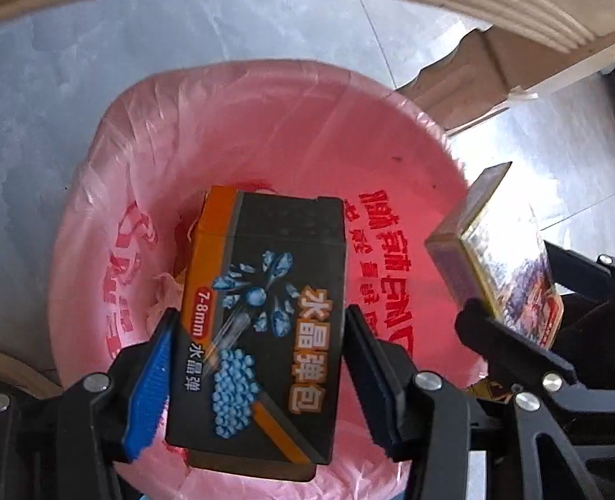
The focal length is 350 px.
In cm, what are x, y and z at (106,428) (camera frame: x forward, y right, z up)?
(6.1, -4.3, -4.0)

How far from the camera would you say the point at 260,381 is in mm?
99

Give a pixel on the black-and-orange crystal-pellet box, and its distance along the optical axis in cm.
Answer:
(264, 335), 10.2 cm

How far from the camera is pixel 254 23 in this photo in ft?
1.50

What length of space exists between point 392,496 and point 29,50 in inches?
24.70

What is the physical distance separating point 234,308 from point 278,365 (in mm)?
22

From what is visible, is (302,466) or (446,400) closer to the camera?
(446,400)

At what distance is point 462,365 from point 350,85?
0.683 ft

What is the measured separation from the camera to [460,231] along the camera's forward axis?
13.0 centimetres

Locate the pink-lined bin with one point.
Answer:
(264, 128)

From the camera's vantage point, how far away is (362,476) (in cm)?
19.4

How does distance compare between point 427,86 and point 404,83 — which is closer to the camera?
point 427,86

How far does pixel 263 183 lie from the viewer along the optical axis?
10.82 inches

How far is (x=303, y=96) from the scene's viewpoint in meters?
0.17

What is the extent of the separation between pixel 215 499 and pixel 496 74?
36.7 cm

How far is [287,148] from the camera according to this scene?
22.2cm

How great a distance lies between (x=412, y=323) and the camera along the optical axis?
0.950 feet

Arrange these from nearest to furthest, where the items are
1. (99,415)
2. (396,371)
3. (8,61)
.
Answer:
(99,415) → (396,371) → (8,61)

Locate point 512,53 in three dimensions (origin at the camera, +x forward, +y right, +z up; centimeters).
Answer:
(23.2, 18.3, 16.1)
